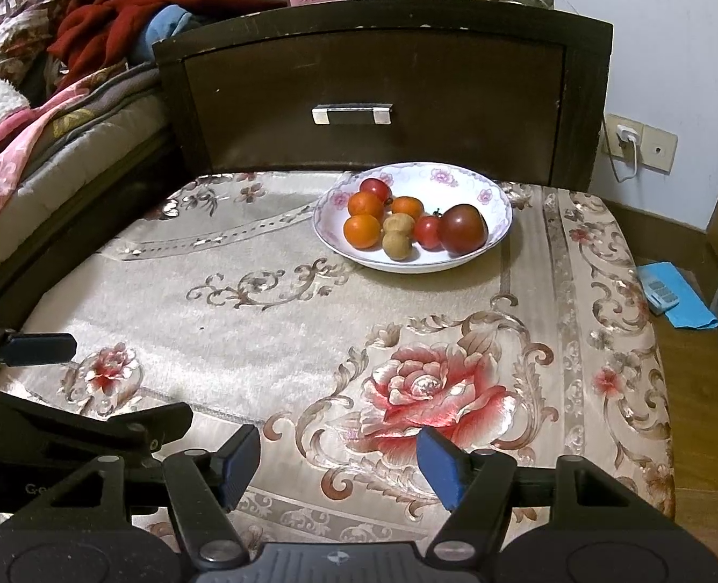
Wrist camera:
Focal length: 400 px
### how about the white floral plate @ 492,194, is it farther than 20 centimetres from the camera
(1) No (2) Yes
2

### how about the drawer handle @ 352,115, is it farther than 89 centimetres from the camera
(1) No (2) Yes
1

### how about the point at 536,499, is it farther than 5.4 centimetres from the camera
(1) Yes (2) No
1

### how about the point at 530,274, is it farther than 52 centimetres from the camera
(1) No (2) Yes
1

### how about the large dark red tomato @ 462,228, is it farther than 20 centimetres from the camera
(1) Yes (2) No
1

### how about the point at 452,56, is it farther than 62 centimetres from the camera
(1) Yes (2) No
2

